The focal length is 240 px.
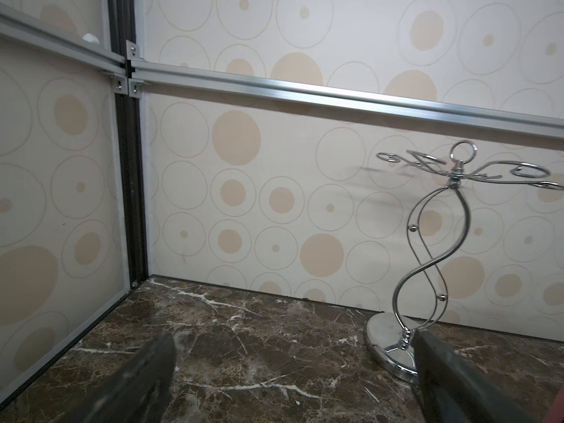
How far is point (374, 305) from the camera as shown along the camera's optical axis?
0.577 metres

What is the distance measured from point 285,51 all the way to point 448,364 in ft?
1.655

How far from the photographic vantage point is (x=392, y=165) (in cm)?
48.9

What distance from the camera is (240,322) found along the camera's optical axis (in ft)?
1.542

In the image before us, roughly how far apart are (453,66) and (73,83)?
25.87 inches

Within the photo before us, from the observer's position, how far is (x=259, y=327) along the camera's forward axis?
46.2 cm

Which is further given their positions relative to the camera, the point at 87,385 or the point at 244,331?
the point at 244,331

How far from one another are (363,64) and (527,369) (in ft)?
2.087

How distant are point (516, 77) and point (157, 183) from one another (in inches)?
29.51

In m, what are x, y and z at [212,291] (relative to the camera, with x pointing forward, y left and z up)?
(0.547, 0.156, -0.170)

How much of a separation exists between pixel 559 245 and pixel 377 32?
1.915 ft

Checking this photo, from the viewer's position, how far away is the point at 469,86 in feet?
1.404

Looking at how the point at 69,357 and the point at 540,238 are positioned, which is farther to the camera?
the point at 540,238

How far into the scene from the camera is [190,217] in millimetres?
567

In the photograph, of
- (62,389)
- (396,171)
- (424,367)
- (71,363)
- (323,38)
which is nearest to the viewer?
(424,367)

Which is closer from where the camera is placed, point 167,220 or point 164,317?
point 164,317

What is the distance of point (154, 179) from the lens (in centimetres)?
55.0

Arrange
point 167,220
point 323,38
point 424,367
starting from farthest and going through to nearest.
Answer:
point 167,220 > point 323,38 > point 424,367

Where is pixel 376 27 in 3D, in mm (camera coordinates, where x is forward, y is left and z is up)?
(422, -173, 314)

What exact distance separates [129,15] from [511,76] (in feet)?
2.338

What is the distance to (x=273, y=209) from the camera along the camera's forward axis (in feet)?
1.783

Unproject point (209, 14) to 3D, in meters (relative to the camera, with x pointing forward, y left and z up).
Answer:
(0.450, 0.134, 0.346)

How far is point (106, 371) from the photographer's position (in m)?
0.354
